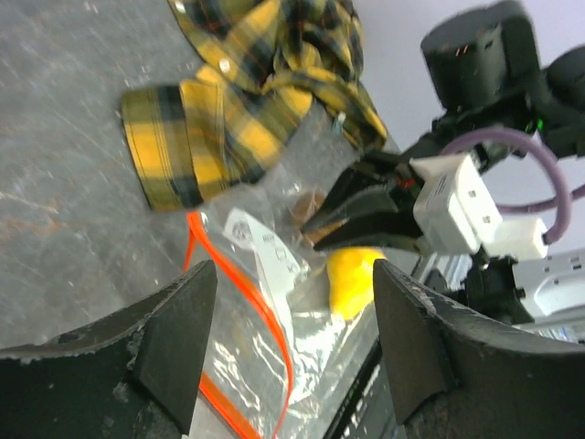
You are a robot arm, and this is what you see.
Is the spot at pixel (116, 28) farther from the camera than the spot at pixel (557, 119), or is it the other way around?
the spot at pixel (116, 28)
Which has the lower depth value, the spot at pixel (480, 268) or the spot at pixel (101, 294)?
the spot at pixel (101, 294)
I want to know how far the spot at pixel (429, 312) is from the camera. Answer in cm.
8.9 cm
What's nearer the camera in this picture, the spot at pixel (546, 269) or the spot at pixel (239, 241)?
the spot at pixel (239, 241)
